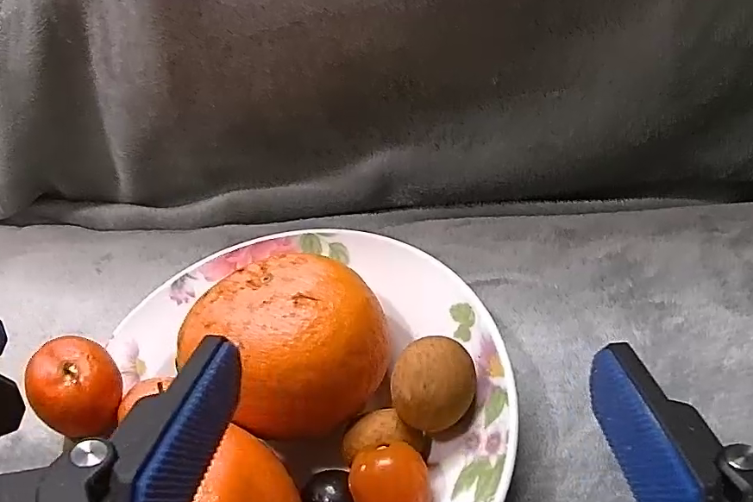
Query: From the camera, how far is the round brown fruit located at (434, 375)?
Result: About 15.4 centimeters
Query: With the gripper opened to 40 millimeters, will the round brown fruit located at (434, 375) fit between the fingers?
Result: Yes
